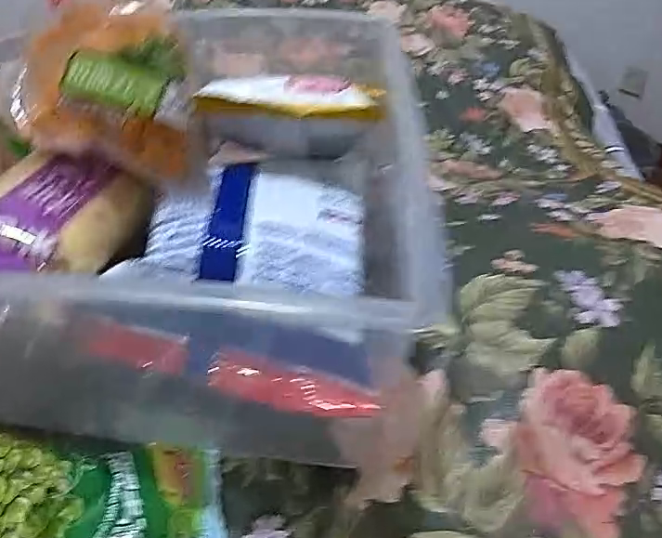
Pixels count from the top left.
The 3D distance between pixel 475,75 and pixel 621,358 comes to 0.401 m.
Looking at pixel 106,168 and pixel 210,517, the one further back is pixel 106,168.
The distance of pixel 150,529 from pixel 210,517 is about 0.019 m.
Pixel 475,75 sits 0.523 m from the camera.
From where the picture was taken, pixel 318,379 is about 0.126 m away.
